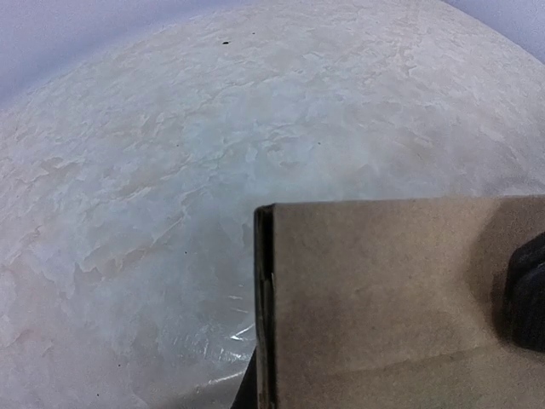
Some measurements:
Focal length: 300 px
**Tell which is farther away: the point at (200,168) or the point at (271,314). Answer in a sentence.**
The point at (200,168), it's more distant.

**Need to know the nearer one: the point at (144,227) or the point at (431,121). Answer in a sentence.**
The point at (144,227) sits closer.

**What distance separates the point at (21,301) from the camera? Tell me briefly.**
Maybe 143 millimeters.

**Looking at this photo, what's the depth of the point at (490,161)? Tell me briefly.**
Approximately 192 millimeters.

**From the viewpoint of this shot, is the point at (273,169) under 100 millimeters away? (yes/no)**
no

